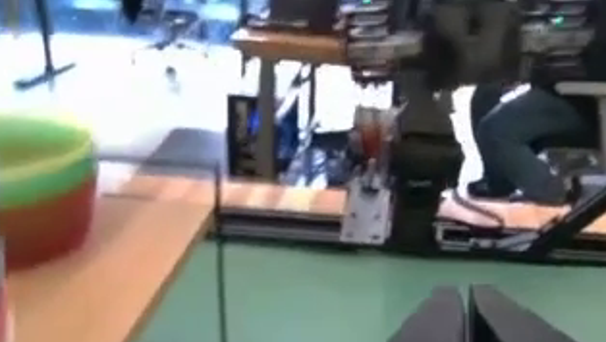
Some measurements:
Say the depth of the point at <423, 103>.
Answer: Approximately 67.5cm.
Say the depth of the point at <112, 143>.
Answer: Approximately 314.4cm.
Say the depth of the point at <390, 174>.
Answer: Approximately 70.2cm.
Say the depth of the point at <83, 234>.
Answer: Approximately 43.6cm.
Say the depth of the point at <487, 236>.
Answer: Approximately 73.9cm.
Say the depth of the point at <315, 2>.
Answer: Approximately 228.4cm.
